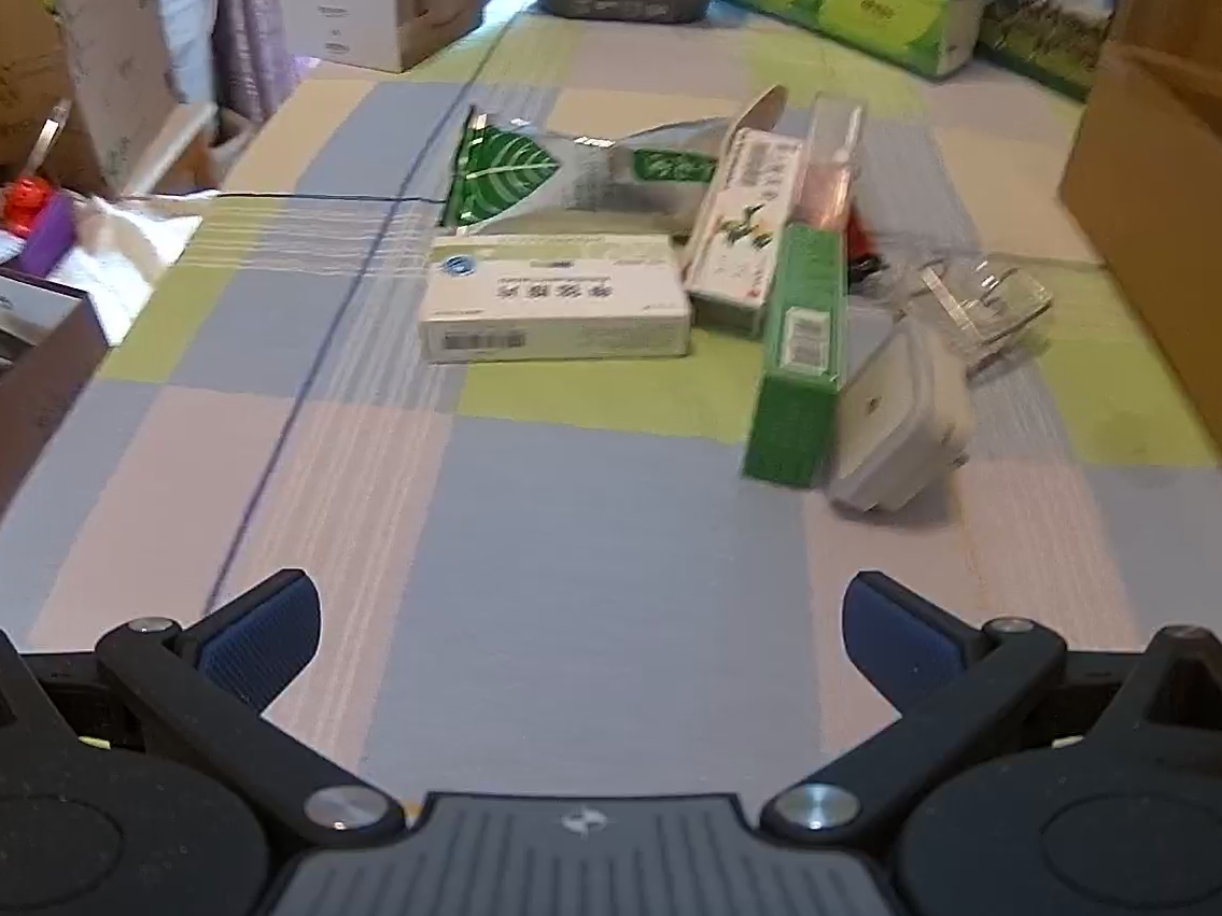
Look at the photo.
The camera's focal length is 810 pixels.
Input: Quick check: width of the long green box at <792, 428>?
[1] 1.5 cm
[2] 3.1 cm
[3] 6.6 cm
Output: 2
